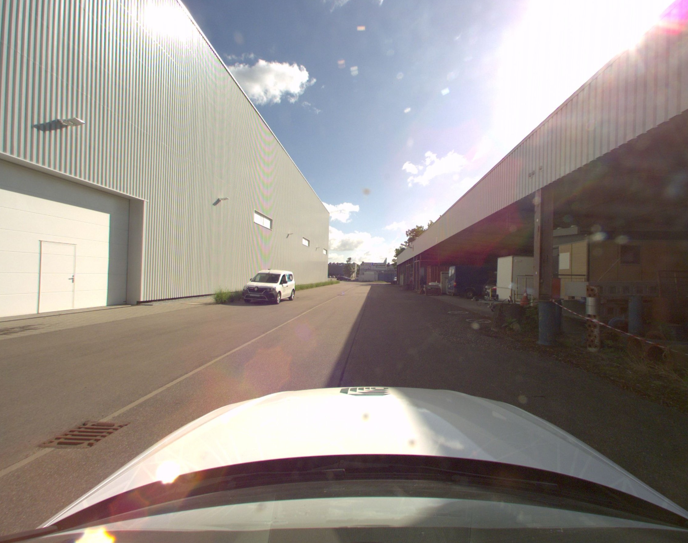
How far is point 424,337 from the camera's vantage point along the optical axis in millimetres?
7269

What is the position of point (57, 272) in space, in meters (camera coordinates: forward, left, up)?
(10.37, 9.44, -0.04)

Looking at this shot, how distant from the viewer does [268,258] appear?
1095 inches

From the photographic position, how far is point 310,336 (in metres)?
7.69

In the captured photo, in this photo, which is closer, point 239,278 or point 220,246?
point 220,246

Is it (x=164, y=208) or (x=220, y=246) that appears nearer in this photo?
(x=164, y=208)

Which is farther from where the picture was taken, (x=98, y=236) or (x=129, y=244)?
(x=129, y=244)

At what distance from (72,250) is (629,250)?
18.6 meters

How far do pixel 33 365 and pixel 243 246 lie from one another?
59.1ft

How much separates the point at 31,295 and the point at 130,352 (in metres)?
6.59

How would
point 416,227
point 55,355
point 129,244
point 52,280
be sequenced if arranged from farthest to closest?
point 416,227 → point 129,244 → point 52,280 → point 55,355

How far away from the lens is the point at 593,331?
5623 mm

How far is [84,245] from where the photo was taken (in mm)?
11285

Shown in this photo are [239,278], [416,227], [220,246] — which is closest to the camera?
[220,246]

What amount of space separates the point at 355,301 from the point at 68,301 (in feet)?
41.8

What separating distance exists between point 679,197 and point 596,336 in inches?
447

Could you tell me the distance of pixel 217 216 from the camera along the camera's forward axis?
18882 mm

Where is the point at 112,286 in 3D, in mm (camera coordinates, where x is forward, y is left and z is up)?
(12460, 9237, -619)

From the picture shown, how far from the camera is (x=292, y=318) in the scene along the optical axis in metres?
11.2

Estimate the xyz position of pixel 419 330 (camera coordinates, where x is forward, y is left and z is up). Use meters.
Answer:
(8.28, -2.16, -1.65)

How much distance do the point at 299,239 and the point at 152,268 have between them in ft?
83.8

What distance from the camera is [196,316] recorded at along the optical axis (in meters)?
10.7

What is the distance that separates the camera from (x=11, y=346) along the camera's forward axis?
6.16m
